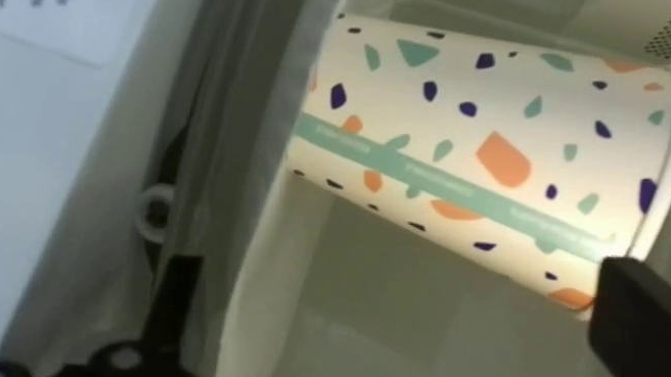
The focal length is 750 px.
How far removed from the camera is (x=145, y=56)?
13.2 cm

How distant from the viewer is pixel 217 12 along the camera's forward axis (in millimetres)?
165

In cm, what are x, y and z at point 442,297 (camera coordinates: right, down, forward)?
(6.0, 6.2, 43.5)

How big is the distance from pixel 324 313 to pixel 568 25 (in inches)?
8.28

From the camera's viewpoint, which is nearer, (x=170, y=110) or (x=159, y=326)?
(x=159, y=326)

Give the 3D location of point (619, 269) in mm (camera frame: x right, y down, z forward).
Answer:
(57, 17, 160)

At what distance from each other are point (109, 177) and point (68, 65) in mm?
22

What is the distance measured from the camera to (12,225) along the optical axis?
116 millimetres

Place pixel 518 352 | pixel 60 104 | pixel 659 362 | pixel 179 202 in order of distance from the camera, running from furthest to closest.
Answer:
pixel 518 352, pixel 179 202, pixel 659 362, pixel 60 104

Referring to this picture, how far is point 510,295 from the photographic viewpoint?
43.9cm

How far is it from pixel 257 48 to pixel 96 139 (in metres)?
0.063

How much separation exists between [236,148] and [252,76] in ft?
0.058

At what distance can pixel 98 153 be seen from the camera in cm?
12.5

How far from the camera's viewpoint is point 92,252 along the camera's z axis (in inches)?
5.51

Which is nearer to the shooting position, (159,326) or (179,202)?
(159,326)

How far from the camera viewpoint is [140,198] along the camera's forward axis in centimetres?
15.9

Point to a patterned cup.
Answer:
(485,150)

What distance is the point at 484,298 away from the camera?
1.430 feet
